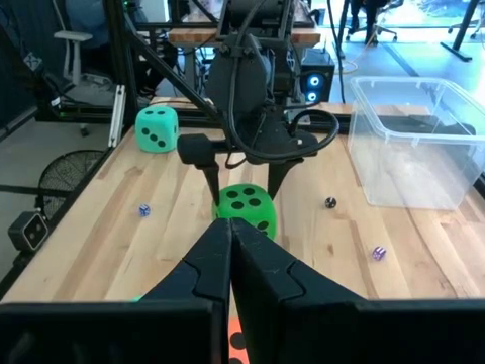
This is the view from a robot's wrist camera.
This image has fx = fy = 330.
[request] Working up from the photo's lower edge, would the teal die near (157, 120) be met sooner than the green die near (247, 203)?
[reply] no
[request] A tray lid slides in from the camera's right side. Which is hidden first: the green die near (247, 203) or the teal die near (157, 120)?
[reply] the green die
[request] Printed on a clear overhead transparency and flipped over, which side of the green die near (247, 203) would the teal die near (157, 120) show up on, right or left?
[reply] right
